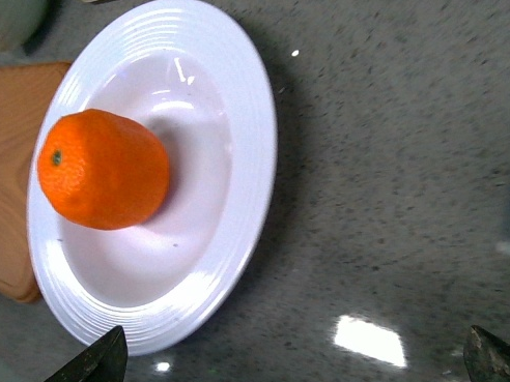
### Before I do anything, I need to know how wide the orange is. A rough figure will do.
Just about 73 mm.

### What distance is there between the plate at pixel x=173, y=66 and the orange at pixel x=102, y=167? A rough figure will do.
About 90 mm, straight-line.

